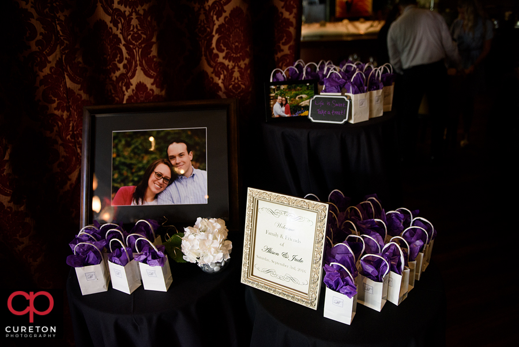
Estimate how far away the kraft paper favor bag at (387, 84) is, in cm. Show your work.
Endpoints: (386, 62), (389, 111)
Real size: about 22.9 cm
Size in pixels = sqrt((389 - 386)^2 + (111 - 62)^2) = 49 px
Focal length: about 340 px
Distance from the camera = focal length * real size / size in pixels = 340 * 22.9 / 49 = 158.9 cm
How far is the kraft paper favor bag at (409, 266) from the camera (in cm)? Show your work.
Endpoints: (394, 236), (412, 287)
Real size: about 16.1 cm
Size in pixels = sqrt((412 - 394)^2 + (287 - 236)^2) = 54 px
Distance from the camera = focal length * real size / size in pixels = 340 * 16.1 / 54 = 101.4 cm
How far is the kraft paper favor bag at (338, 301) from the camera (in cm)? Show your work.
Endpoints: (341, 264), (336, 321)
Real size: about 15.3 cm
Size in pixels = sqrt((341 - 336)^2 + (321 - 264)^2) = 57 px
Distance from the camera = focal length * real size / size in pixels = 340 * 15.3 / 57 = 91.3 cm
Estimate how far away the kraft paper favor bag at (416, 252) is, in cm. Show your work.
Endpoints: (403, 230), (419, 279)
Real size: about 15.7 cm
Size in pixels = sqrt((419 - 403)^2 + (279 - 230)^2) = 52 px
Distance from the camera = focal length * real size / size in pixels = 340 * 15.7 / 52 = 102.7 cm
